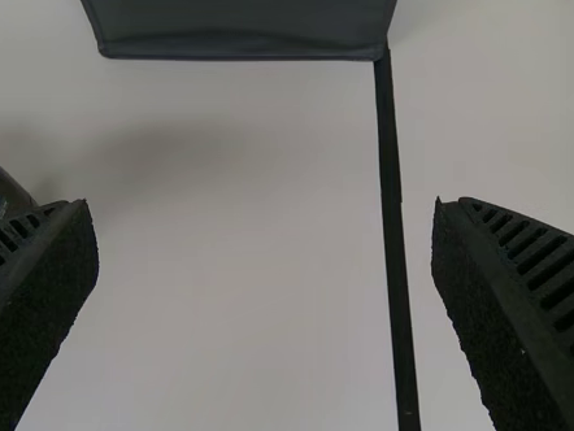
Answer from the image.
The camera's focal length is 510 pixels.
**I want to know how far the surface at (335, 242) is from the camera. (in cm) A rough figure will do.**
46 centimeters.

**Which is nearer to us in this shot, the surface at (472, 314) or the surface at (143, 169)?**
The surface at (472, 314).

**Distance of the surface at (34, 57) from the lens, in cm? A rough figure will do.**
52 centimeters.

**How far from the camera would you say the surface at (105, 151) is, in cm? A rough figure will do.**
48 centimeters.

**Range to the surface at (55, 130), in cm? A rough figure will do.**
49 centimeters.

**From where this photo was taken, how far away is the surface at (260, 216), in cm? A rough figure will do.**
46 centimeters.

